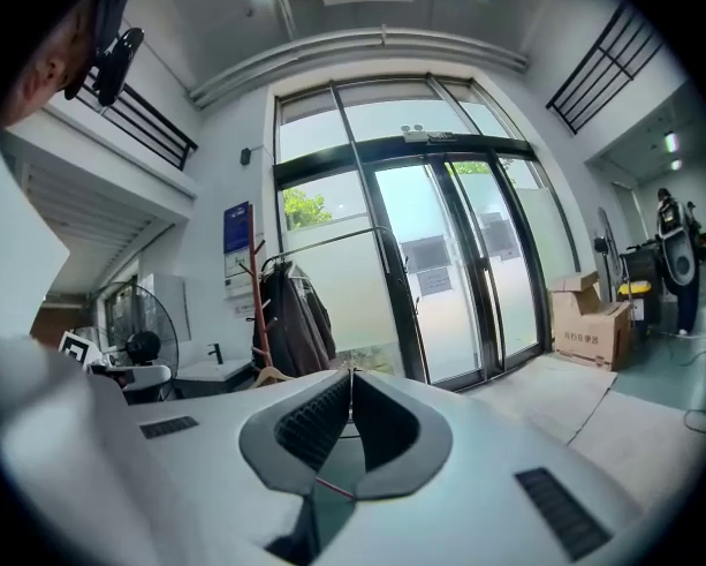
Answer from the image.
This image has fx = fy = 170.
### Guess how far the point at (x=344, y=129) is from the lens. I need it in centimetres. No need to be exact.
170 centimetres

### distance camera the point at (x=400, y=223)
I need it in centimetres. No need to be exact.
156 centimetres

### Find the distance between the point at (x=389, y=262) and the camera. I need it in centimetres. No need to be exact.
147 centimetres

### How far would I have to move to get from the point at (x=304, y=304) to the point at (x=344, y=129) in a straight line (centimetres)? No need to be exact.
211 centimetres

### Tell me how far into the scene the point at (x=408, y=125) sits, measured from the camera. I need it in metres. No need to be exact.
1.58 metres

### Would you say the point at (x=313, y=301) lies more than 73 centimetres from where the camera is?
yes

